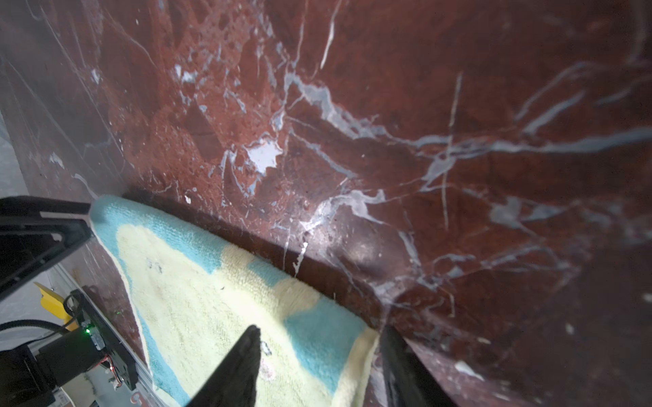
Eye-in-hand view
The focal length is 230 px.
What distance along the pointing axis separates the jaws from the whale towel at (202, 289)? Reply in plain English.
In the pointing direction, the distance still to close between the jaws and the whale towel at (202, 289) is 56mm.
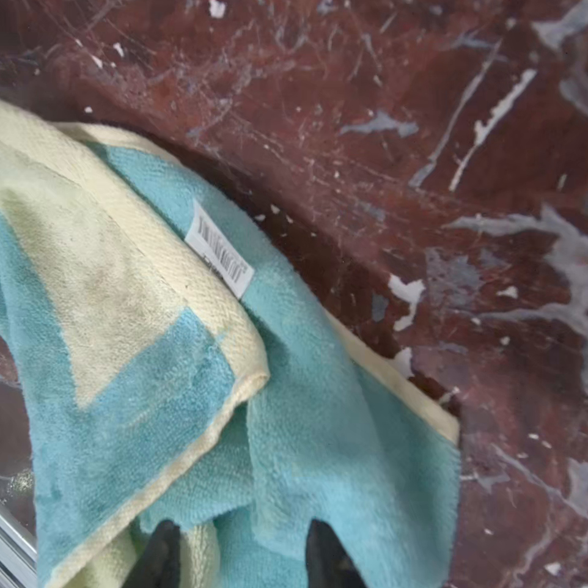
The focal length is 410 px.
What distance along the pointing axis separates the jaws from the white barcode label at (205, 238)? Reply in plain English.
In the pointing direction, the distance still to close between the jaws and the white barcode label at (205, 238) is 75mm.
